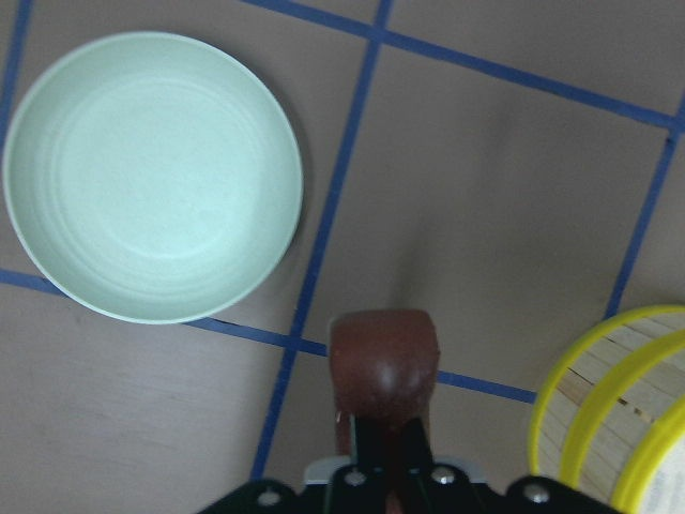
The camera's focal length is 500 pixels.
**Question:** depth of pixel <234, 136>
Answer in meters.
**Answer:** 0.360m

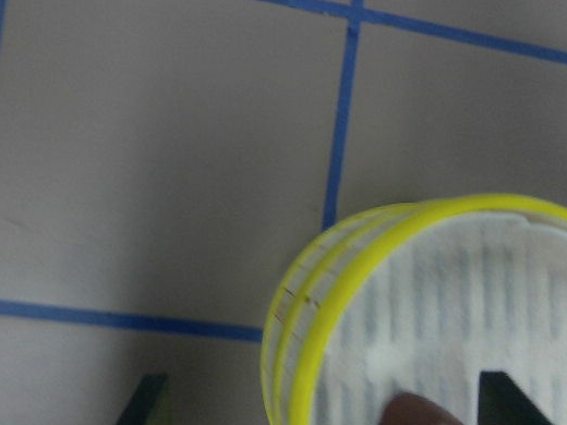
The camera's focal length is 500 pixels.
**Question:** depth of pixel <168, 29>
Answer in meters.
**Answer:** 0.352m

